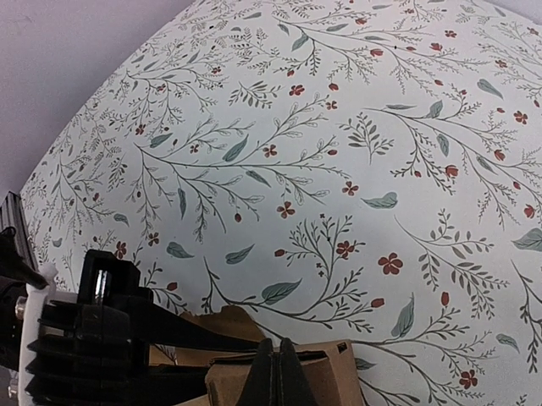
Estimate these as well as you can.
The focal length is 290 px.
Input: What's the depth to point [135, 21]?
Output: 18.6 inches, roughly.
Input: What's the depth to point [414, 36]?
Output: 10.9 inches, roughly.
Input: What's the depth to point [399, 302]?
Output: 7.0 inches, roughly.
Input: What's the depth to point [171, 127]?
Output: 12.8 inches, roughly.
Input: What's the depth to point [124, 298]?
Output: 4.7 inches, roughly.
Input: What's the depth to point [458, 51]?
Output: 9.9 inches, roughly.
